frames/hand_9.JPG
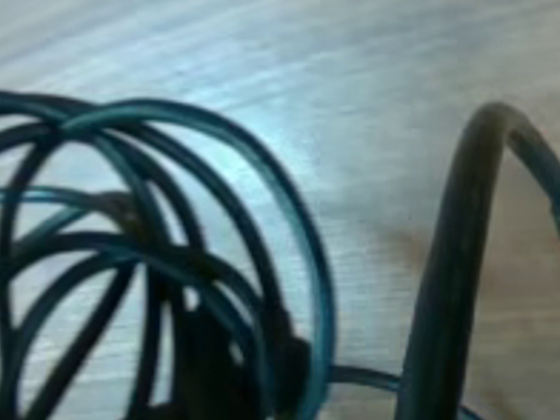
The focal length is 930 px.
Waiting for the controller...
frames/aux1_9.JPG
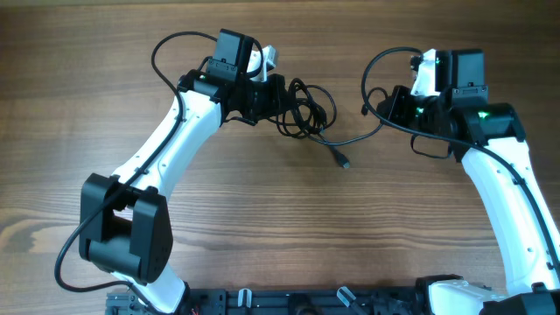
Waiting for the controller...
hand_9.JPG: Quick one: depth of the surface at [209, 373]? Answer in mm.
Maybe 229 mm.

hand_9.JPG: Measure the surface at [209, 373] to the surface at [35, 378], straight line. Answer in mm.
Roughly 221 mm in a straight line.

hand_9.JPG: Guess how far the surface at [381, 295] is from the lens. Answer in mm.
325 mm.

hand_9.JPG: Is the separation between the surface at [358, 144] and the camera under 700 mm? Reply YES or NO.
YES

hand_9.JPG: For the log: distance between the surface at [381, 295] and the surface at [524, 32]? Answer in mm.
Around 102 mm.

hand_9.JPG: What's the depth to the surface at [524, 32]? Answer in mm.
Maybe 301 mm.

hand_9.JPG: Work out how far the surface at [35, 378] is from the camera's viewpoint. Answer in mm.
I'd say 427 mm.

